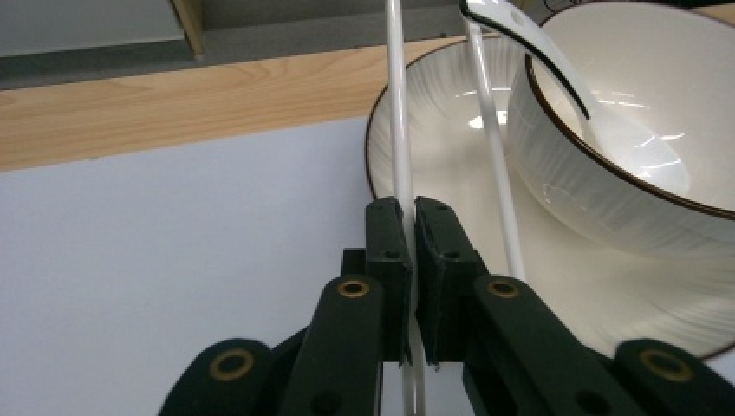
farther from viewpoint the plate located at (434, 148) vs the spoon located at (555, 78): the plate
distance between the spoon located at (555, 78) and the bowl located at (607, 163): 4.4 cm
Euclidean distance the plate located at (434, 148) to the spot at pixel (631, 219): 9.8 cm
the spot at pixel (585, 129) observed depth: 15.0 cm
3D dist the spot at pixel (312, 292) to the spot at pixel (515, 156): 10.0 cm
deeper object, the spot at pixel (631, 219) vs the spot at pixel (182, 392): the spot at pixel (631, 219)
